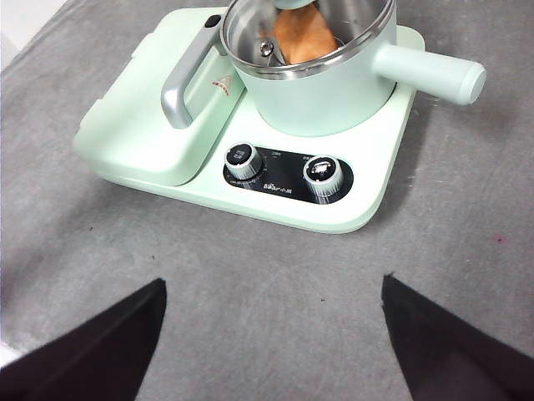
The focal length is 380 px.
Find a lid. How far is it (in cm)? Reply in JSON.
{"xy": [355, 21], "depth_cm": 37.3}
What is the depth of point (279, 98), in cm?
34.3
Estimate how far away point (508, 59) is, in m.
0.42
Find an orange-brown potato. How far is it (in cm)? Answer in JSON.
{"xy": [304, 38], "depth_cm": 32.9}
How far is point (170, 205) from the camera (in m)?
0.46
